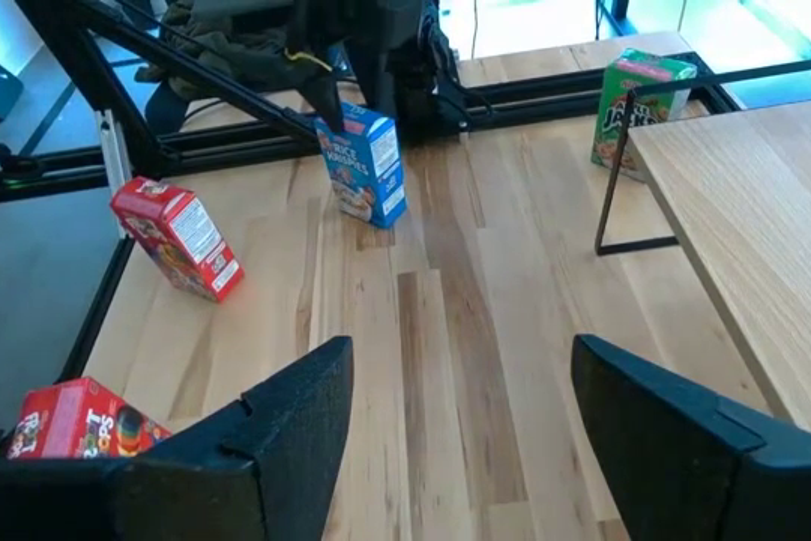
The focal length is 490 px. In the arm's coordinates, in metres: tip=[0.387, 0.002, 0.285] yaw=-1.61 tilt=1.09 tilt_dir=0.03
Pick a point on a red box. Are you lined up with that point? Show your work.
Red box: at (164, 218)
Where the gripper would land if it went straight down: below the image
Offset right in the image ≈ -0.258 m
Offset up in the image ≈ 0.254 m
Image right, in the arm's axes = (cos(yaw), sin(yaw)) = (cos(-1.61), sin(-1.61)) = (-0.039, -0.999)
Image up, in the arm's axes = (-sin(yaw), cos(yaw)) = (0.999, -0.039)
Move = offset right × image right + offset up × image up = -0.258 × (-0.039, -0.999) + 0.254 × (0.999, -0.039) = (0.264, 0.248) m
Goal = tip + move = (0.387, 0.002) + (0.264, 0.248) = (0.651, 0.250) m
Length of the move = √(0.264² + 0.248²) = 0.362 m
Lined up (within 0.02 m)? 0.362 ≥ 0.02, so no
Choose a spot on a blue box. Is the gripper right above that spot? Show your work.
Blue box: at (361, 151)
Where the gripper would land if it went straight down: below the image
Offset right in the image ≈ -0.093 m
Offset up in the image ≈ 0.342 m
Image right, in the arm's axes = (cos(yaw), sin(yaw)) = (cos(-1.61), sin(-1.61)) = (-0.039, -0.999)
Image up, in the arm's axes = (-sin(yaw), cos(yaw)) = (0.999, -0.039)
Move = offset right × image right + offset up × image up = -0.093 × (-0.039, -0.999) + 0.342 × (0.999, -0.039) = (0.345, 0.080) m
Goal = tip + move = (0.387, 0.002) + (0.345, 0.080) = (0.732, 0.082) m
Length of the move = √(0.345² + 0.080²) = 0.354 m
Lined up (within 0.02 m)? 0.354 ≥ 0.02, so no
